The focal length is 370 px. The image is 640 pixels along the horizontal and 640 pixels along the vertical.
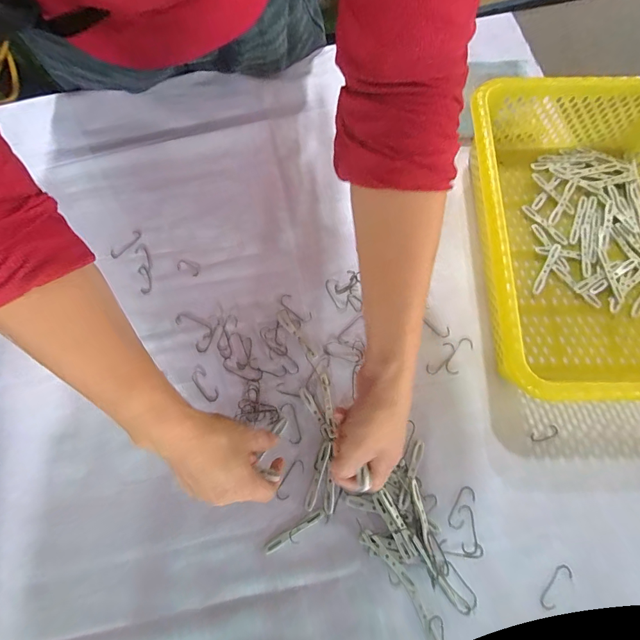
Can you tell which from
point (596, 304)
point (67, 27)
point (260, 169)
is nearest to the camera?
point (67, 27)

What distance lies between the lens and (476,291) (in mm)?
436

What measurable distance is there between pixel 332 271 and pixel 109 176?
334mm

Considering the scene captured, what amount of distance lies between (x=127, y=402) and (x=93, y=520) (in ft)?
0.700

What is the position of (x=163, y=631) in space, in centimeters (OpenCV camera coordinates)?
(-14.8, 29.4, 34.8)

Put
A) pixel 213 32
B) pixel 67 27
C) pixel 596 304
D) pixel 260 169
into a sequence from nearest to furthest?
pixel 67 27 < pixel 213 32 < pixel 596 304 < pixel 260 169

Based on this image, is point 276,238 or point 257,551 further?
point 276,238

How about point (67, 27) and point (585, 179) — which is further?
point (585, 179)

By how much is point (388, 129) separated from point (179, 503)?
39.4 centimetres

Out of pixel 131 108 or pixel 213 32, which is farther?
pixel 131 108

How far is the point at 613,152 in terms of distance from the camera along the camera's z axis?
48.7 centimetres

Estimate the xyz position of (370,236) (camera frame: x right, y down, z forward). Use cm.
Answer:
(3.8, -6.3, 27.6)

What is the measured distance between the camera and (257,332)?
42.9cm

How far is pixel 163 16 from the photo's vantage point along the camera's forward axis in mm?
337

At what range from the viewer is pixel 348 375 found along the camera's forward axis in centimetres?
41.4

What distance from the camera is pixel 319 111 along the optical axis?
513mm

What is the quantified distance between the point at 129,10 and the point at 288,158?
227mm

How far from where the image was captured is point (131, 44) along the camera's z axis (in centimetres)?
36.3

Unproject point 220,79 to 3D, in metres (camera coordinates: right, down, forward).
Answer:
(-0.140, -0.341, 0.521)

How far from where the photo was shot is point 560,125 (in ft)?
1.512

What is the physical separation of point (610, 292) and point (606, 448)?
176 millimetres

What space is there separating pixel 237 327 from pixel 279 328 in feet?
0.160

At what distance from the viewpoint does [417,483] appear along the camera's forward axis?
37.7cm
